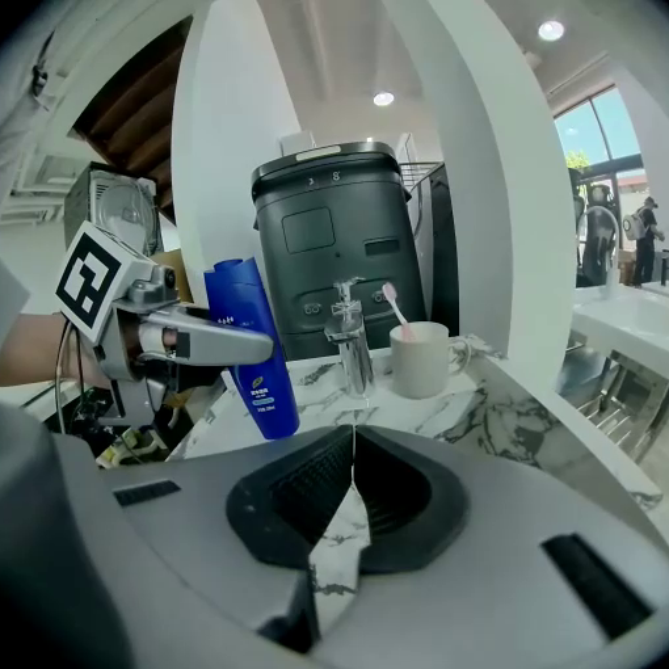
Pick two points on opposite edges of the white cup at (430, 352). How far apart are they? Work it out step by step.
Physical size ≈ 11.4 cm
Edges: (428, 321), (433, 396)
Size in the image = √((433 - 428)² + (396 - 321)²) = 75 px
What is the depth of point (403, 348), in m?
0.26
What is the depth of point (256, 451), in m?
0.07
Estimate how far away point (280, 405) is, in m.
0.17
